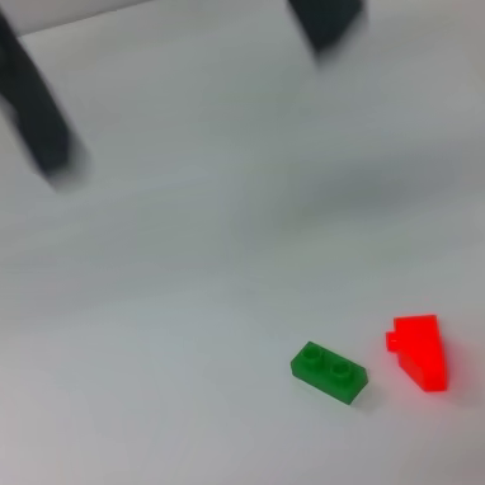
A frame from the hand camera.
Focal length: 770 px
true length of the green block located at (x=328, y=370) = 33mm.
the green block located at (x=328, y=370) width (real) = 18mm.
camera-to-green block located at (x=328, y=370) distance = 340mm.
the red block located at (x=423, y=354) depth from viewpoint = 330mm.
